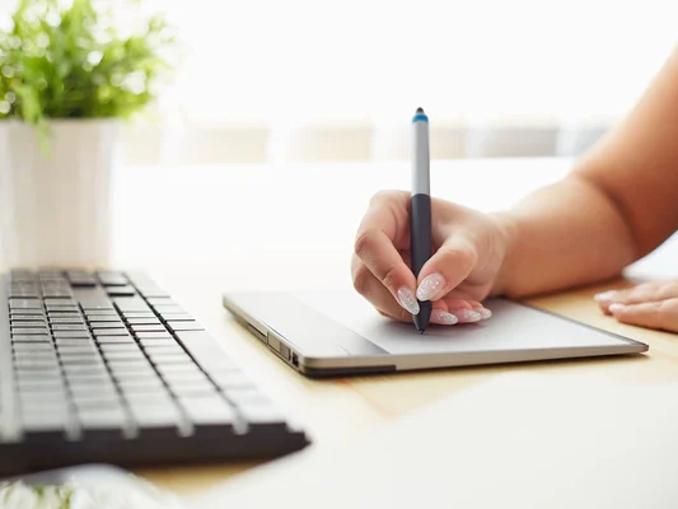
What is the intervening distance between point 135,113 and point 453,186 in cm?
72

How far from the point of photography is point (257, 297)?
80cm

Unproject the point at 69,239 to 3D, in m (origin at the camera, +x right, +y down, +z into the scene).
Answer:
(-0.30, -0.02, 1.02)

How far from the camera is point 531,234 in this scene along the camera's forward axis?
2.97 ft

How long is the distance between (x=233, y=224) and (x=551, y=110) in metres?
0.77

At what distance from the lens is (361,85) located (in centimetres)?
157

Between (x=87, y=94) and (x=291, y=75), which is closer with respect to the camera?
(x=87, y=94)

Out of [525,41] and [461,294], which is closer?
[461,294]

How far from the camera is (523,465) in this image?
1.38 ft

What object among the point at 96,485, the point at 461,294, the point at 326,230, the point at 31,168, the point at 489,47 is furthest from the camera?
the point at 489,47

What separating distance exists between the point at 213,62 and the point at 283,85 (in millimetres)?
123

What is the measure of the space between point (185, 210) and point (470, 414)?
1.00 m

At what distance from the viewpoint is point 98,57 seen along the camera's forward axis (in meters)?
1.03

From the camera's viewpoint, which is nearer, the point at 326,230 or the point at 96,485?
the point at 96,485

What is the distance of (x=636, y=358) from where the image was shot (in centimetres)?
66

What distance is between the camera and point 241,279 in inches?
38.7

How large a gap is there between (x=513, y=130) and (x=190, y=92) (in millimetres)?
670

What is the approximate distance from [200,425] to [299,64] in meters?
1.15

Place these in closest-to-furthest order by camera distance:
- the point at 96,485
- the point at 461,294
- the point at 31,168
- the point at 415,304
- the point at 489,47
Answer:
1. the point at 96,485
2. the point at 415,304
3. the point at 461,294
4. the point at 31,168
5. the point at 489,47

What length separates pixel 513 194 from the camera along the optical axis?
64.2 inches

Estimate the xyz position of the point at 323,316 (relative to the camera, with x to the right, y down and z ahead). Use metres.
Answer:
(-0.01, 0.05, 0.72)

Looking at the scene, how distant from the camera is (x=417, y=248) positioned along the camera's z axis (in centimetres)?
73

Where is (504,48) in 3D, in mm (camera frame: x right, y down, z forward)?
(312, -387, 1733)
